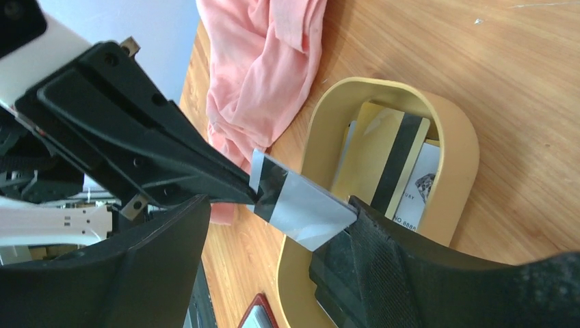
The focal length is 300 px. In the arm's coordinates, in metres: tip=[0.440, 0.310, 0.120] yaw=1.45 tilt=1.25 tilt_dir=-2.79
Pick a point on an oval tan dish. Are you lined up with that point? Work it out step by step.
Oval tan dish: pixel (357, 90)
Going straight down, the gripper lands at: (287, 200)
Error right in the picture ~ 0.004 m
Error up in the picture ~ 0.071 m
Picture right, in the arm's axes = (cos(yaw), sin(yaw)) = (cos(1.45), sin(1.45)) = (0.121, 0.993)
Picture up, in the arm's axes = (-sin(yaw), cos(yaw)) = (-0.993, 0.121)
Move = error right * picture right + error up * picture up = 0.004 * (0.121, 0.993) + 0.071 * (-0.993, 0.121) = (-0.070, 0.013) m
Goal = tip + move = (0.440, 0.310) + (-0.070, 0.013) = (0.370, 0.323) m
Distance to move = sqrt((-0.070)**2 + 0.013**2) = 0.071 m
Lined up (within 0.02 m)? 0.071 >= 0.02, so no
